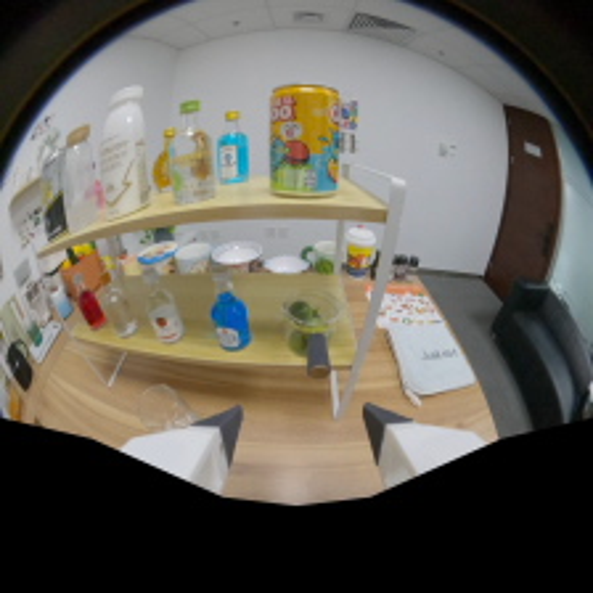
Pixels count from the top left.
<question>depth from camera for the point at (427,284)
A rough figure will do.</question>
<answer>Roughly 207 cm.</answer>
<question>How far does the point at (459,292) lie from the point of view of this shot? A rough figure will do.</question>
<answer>Roughly 196 cm.</answer>
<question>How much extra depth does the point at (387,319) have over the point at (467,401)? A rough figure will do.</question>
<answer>Roughly 21 cm.</answer>
